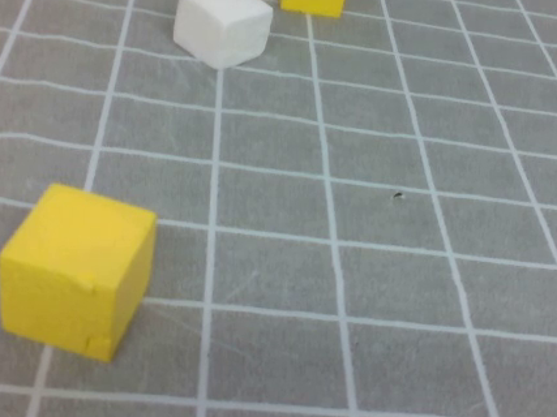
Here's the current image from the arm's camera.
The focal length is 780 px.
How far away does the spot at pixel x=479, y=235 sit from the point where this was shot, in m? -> 0.333 m
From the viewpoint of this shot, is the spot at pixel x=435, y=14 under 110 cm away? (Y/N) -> Y
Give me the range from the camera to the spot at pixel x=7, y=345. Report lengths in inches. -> 9.7 in
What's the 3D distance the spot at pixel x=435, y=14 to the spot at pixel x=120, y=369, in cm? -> 33.3 cm
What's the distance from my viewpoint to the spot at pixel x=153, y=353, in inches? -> 10.0 in
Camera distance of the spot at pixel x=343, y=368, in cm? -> 26.4 cm
